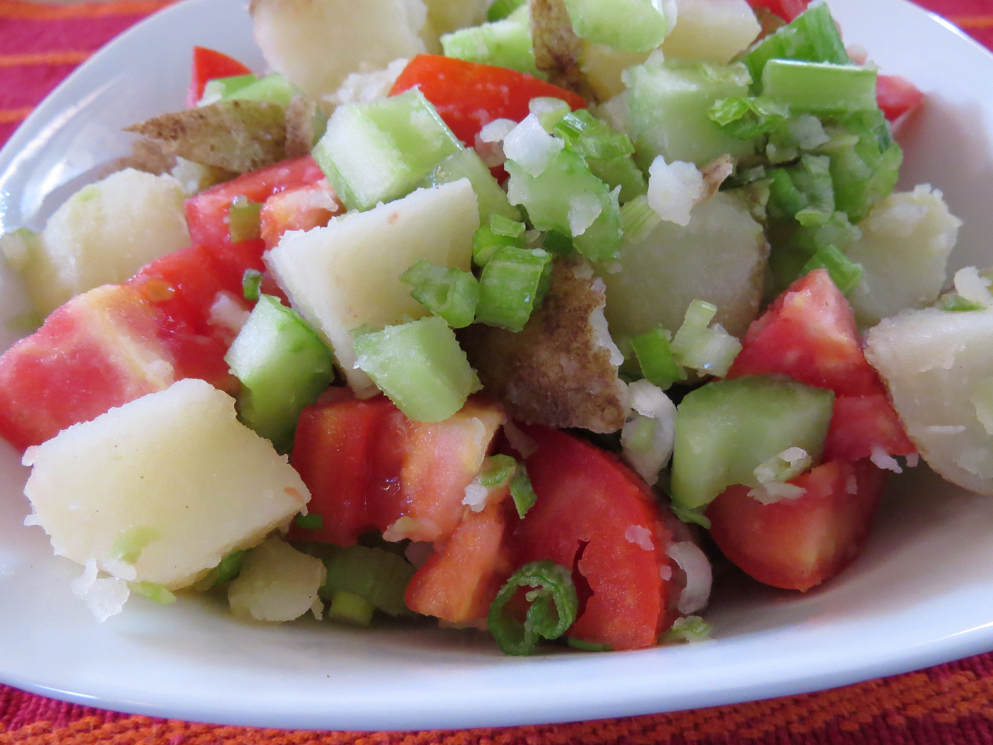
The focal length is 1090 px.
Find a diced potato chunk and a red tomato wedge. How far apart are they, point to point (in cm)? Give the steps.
Diced potato chunk: pixel (161, 487), depth ≈ 13.1 cm
Red tomato wedge: pixel (597, 539), depth ≈ 14.1 cm
Difference in the image plane ≈ 5.4 cm
Depth difference = 14.1 - 13.1 = 1.0 cm
Distance = √(difference in the image plane² + depth difference²) = √(5.4² + 1.0²) = 5.5 cm
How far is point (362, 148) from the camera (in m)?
0.148
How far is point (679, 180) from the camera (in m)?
0.144
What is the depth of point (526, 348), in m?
0.140
